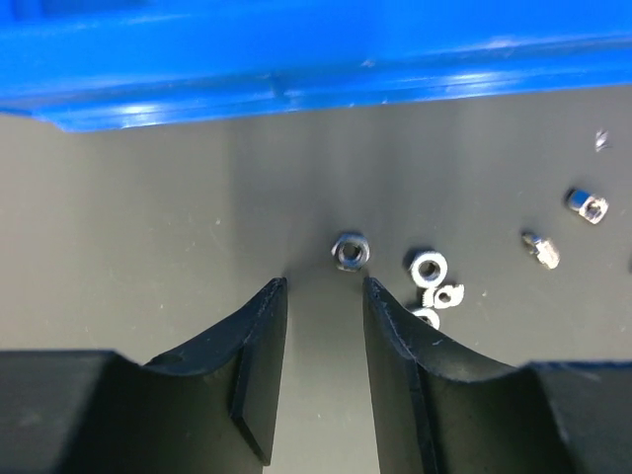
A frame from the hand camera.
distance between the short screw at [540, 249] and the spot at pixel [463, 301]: 0.034 meters
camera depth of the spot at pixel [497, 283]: 0.151 meters
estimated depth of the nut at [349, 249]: 0.149 meters
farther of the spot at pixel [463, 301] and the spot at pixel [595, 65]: The spot at pixel [463, 301]
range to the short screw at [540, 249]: 0.142 meters
